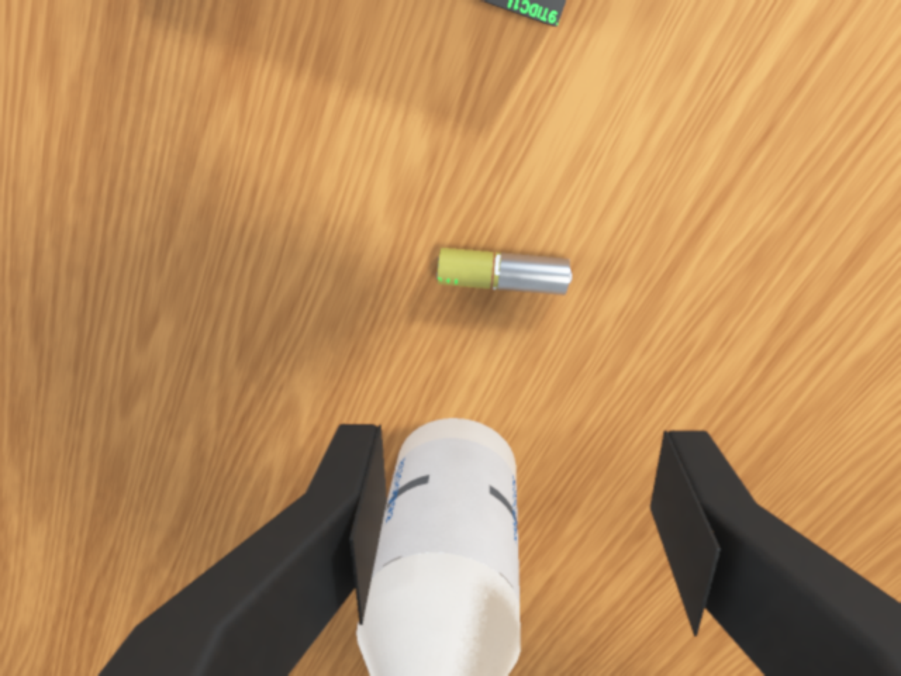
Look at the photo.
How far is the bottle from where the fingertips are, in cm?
roughly 8.2 cm
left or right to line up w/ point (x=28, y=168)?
Left, no doubt.
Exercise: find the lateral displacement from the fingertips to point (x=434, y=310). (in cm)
My estimate is 2.8 cm left.
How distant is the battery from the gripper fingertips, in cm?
approx 10.6 cm
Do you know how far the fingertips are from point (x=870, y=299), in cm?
The fingertips are 18.4 cm from point (x=870, y=299).
